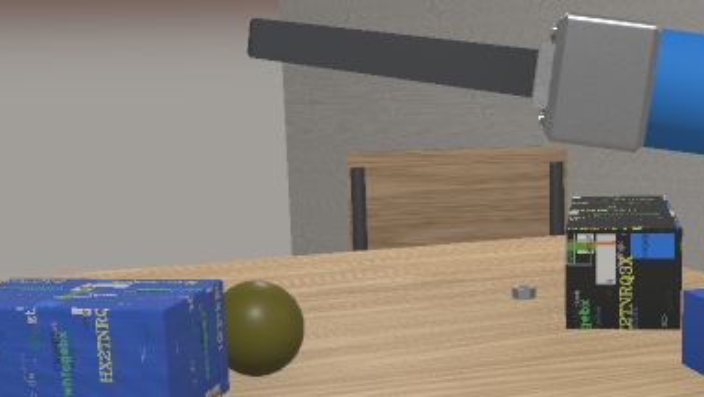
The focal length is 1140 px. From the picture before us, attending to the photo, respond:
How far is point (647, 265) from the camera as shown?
29.51 inches

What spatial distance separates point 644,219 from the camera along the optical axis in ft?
2.595

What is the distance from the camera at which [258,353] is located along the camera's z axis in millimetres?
651

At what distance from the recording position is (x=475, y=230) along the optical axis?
7.205 feet

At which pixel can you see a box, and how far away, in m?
(624, 263), 0.753 m

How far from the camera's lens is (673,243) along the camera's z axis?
744 millimetres

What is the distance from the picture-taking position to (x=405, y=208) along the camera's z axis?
219.9 cm

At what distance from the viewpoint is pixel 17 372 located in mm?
585
